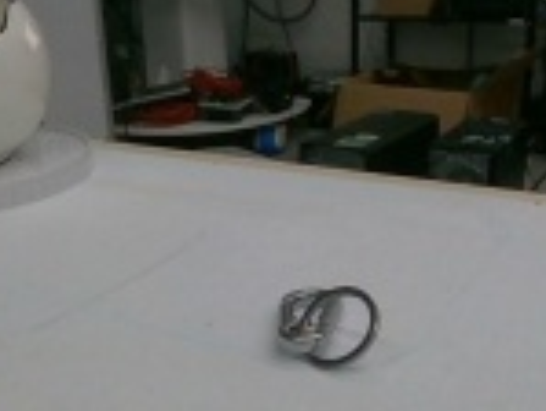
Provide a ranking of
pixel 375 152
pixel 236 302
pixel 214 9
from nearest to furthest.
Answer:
pixel 236 302 < pixel 375 152 < pixel 214 9

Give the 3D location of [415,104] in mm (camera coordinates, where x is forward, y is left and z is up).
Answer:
(2586, -451, 313)

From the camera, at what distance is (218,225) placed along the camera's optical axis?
39.3cm

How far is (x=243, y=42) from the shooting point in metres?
3.740

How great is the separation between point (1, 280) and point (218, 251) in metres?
0.095

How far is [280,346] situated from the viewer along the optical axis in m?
0.273

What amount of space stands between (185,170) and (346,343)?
24.6cm

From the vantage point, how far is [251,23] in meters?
3.709

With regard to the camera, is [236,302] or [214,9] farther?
[214,9]

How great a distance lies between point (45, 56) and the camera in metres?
0.473

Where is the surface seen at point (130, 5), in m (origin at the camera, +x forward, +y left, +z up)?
(3.054, 0.535, 0.737)

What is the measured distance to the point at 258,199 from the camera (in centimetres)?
43.3

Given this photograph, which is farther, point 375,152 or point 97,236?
point 375,152

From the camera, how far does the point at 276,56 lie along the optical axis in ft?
11.382

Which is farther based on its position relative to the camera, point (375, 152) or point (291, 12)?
point (291, 12)

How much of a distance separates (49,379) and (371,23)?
10.967ft

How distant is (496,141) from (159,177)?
1460 millimetres

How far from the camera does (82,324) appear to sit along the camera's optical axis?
0.968 ft

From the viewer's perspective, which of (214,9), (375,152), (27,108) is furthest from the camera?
(214,9)

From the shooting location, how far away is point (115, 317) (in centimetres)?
30.1

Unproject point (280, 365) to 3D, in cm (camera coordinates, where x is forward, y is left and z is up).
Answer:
(26.1, -0.2, -5.3)

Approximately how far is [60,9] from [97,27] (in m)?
0.137

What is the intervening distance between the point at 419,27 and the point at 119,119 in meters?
1.243
